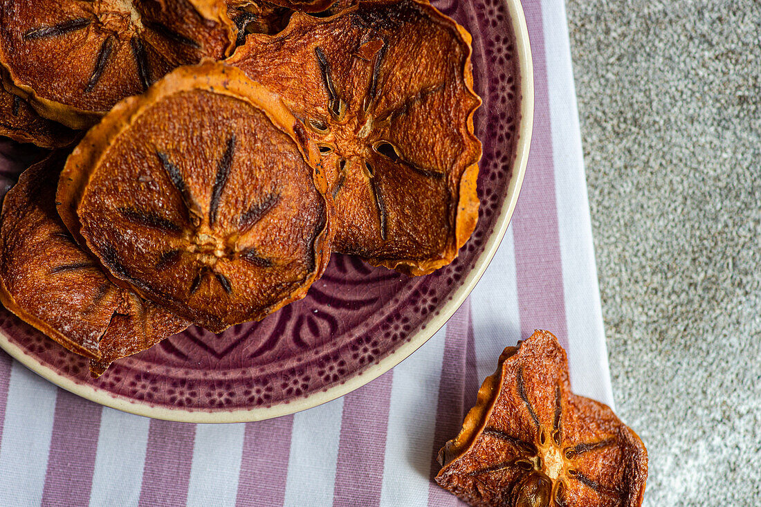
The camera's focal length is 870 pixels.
Q1. I'd like the distance from the camera to the dried fruit slice near <202, 197>.
A1. 7.6 inches

Q2. What's the camera depth reading for the surface at <558, 111>?
A2. 10.2 inches

Q3. Does the surface at <406, 152> appear closer to the camera than the surface at <531, 3> in this picture?
A3. yes

Q4. What's the depth to the surface at <254, 111>?
A4. 7.5 inches

Q5. What distance separates the dried fruit slice near <202, 197> from the surface at <531, 3>?
A5. 4.9 inches

